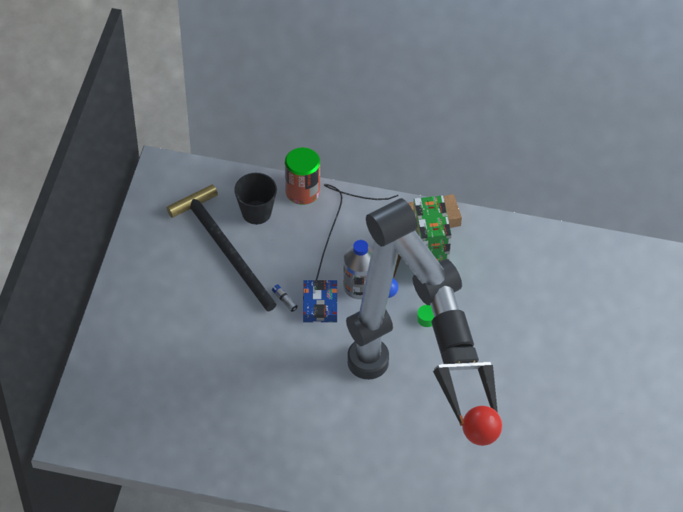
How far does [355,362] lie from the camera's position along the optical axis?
12.871ft

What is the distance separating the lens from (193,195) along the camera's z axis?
164.18 inches

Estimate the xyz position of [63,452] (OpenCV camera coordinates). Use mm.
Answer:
(-538, 381, 3839)

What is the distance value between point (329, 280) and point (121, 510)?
3.399 feet

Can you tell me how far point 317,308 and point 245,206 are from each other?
272 mm

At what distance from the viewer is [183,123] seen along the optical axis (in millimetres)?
5445

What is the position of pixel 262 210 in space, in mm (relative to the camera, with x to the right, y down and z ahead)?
(-164, -95, 4105)

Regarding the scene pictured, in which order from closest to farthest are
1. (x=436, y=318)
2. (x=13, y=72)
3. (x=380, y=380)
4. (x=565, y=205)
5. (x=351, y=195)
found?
1. (x=436, y=318)
2. (x=380, y=380)
3. (x=351, y=195)
4. (x=565, y=205)
5. (x=13, y=72)

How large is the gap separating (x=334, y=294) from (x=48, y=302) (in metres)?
0.589

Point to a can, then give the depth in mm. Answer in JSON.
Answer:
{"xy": [302, 176], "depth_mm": 4104}

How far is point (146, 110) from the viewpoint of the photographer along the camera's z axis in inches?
215.35

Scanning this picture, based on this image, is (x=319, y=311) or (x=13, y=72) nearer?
(x=319, y=311)

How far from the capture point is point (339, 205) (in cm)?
418.6

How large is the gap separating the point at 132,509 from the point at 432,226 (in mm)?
1249

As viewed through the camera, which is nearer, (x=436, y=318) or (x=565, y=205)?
(x=436, y=318)

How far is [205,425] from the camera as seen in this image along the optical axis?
387.7 cm

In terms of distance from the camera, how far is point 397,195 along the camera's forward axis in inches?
165.48

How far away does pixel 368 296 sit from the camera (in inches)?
145.91

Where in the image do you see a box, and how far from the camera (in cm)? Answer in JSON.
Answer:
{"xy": [320, 301], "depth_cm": 401.4}
